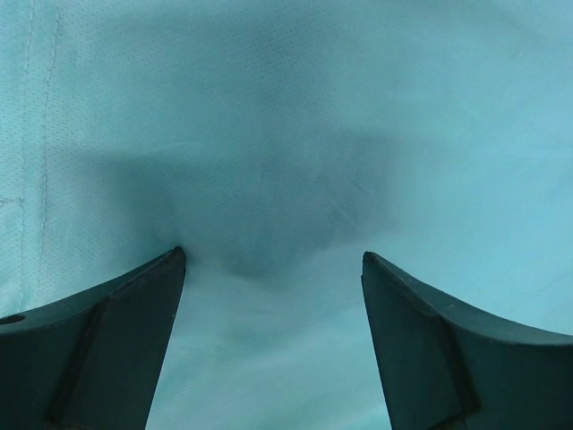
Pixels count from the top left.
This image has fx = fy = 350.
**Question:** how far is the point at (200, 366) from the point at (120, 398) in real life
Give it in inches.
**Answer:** 3.8 in.

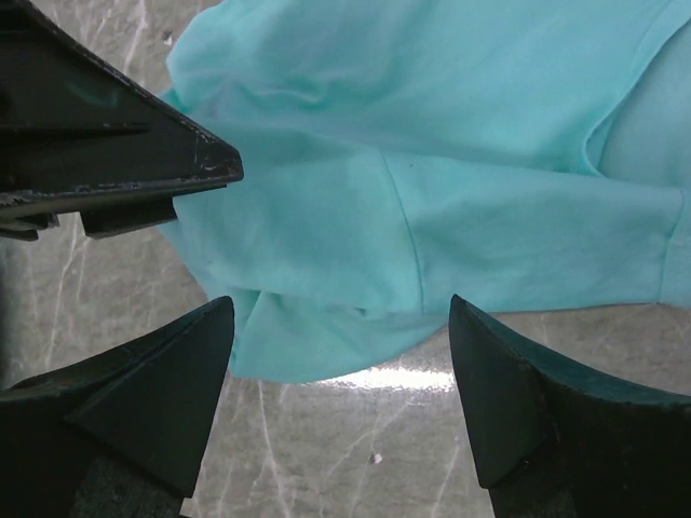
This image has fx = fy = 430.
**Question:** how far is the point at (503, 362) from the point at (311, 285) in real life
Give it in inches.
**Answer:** 6.0 in.

